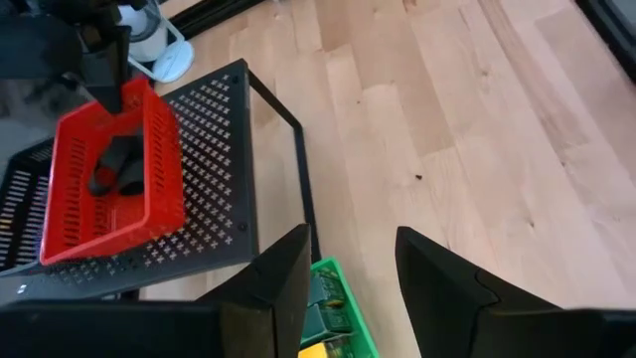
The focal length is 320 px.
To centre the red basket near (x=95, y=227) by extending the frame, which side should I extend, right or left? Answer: Left.
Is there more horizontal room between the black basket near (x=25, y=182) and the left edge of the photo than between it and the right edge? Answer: No.
